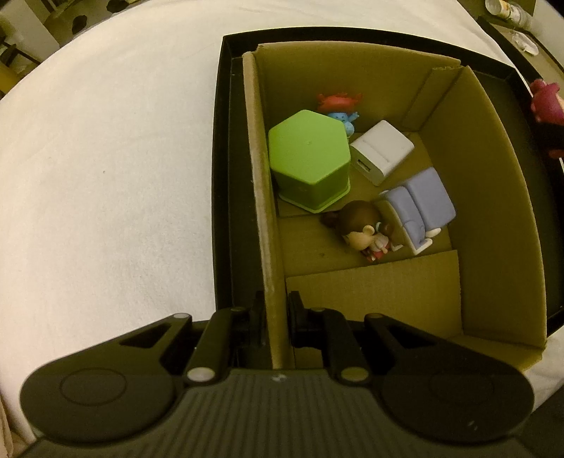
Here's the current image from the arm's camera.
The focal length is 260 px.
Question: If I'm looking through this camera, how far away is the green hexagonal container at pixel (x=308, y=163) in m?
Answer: 0.143m

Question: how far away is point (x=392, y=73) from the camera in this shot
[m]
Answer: 0.138m

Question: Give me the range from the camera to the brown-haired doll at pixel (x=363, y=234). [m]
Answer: 0.161m

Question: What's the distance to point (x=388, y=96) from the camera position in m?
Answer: 0.160m

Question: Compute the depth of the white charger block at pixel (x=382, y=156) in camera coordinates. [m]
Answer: 0.178m

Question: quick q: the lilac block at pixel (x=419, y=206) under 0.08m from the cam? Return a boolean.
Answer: false

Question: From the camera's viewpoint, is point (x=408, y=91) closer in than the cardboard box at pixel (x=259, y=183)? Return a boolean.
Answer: false

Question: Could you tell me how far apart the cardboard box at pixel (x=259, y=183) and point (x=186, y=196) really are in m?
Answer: 0.126m

